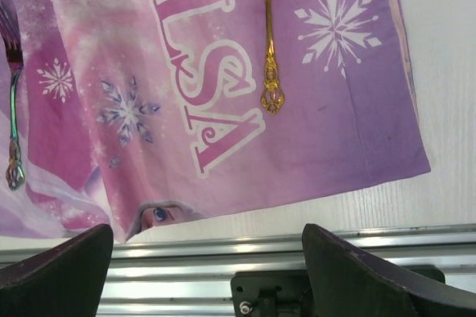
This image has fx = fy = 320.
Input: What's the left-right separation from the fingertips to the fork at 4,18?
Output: left: 8.3 inches
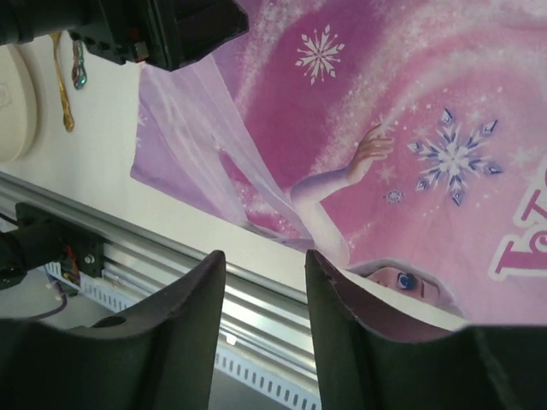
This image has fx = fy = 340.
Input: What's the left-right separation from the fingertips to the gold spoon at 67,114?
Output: left: 10.5 inches
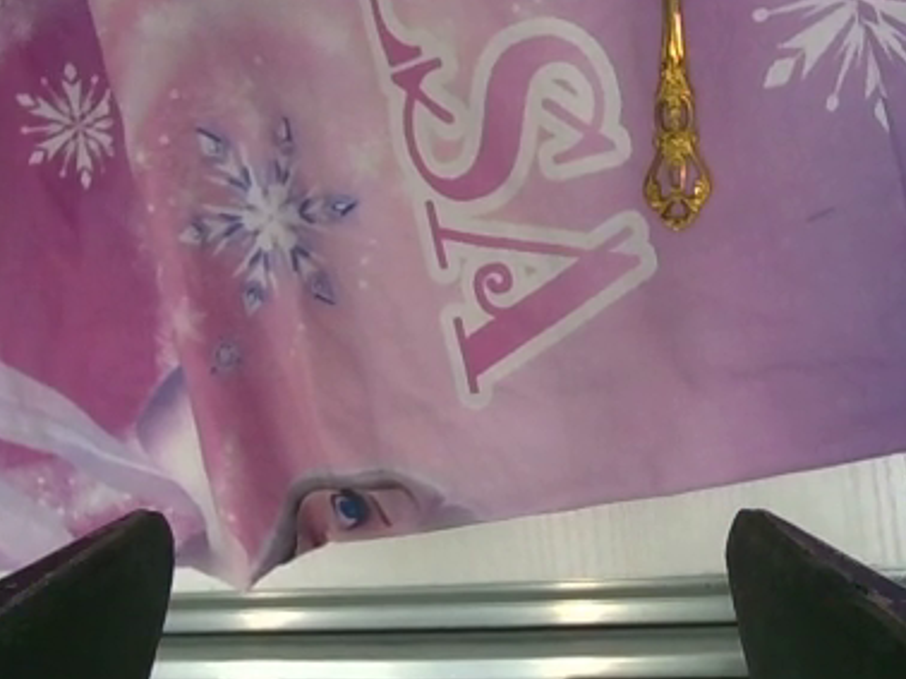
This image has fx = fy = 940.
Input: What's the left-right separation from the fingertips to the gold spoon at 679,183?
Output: right: 2.8 inches
